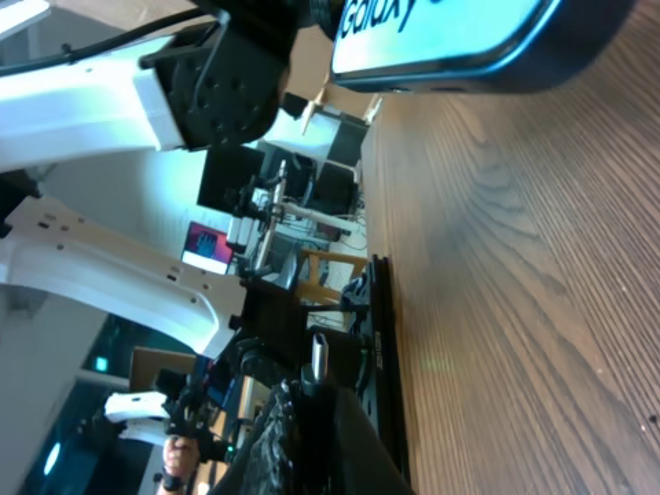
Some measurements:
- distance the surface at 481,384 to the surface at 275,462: 26.5 centimeters
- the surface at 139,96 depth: 24.7 centimeters
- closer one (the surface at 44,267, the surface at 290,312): The surface at 44,267
